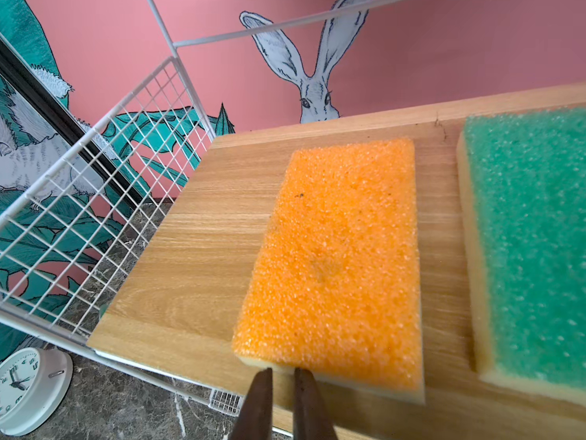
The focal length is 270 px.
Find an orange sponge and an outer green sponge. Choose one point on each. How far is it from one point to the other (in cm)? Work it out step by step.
Orange sponge: pixel (329, 317), depth ≈ 9.7 cm
Outer green sponge: pixel (560, 174), depth ≈ 10.3 cm
Gap across the image ≈ 10.4 cm
Depth gap = 10.3 - 9.7 = 0.6 cm
Total distance = sqrt(gap across the image^2 + depth gap^2) = sqrt(10.4^2 + 0.6^2) = 10.4 cm
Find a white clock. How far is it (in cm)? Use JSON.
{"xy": [25, 387], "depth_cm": 40.3}
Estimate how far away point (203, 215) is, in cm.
18.9
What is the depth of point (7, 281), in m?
0.499
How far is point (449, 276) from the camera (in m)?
0.113
